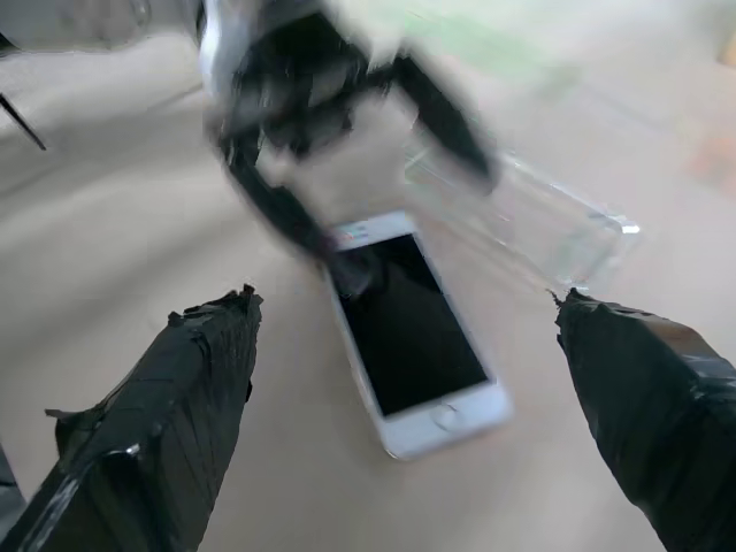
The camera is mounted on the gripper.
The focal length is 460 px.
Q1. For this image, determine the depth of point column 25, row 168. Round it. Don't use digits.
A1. twenty-eight centimetres

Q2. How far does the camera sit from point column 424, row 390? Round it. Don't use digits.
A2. nineteen centimetres

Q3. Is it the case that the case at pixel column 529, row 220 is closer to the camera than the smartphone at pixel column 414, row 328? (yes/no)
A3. no

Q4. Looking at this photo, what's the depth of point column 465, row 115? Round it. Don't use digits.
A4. twenty centimetres

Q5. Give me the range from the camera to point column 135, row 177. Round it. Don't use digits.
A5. twenty-seven centimetres

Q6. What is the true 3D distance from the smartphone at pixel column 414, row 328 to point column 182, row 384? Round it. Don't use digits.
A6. fifteen centimetres

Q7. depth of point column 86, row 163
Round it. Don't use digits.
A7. twenty-eight centimetres

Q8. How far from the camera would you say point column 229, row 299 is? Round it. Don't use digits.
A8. ten centimetres

